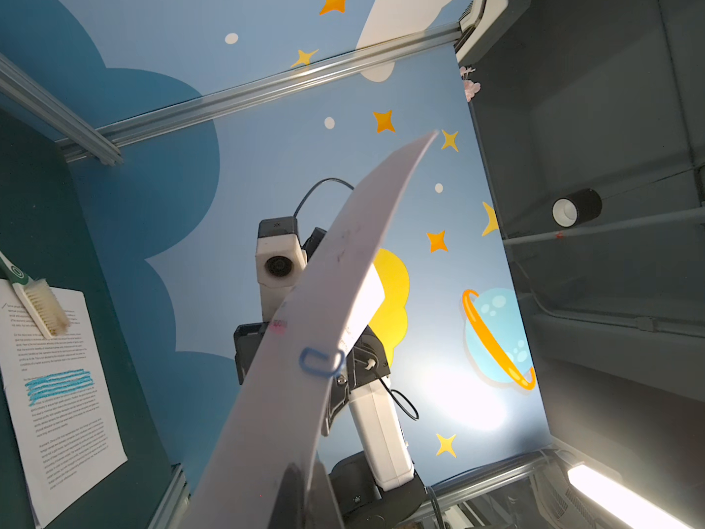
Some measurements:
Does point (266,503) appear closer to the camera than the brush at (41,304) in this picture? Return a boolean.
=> True
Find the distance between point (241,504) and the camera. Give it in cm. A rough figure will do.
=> 9 cm
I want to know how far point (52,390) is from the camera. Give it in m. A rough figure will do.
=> 0.40 m
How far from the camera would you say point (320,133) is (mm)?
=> 782 mm
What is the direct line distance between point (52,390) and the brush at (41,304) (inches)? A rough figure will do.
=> 5 in
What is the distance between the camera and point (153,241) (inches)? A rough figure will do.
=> 27 in
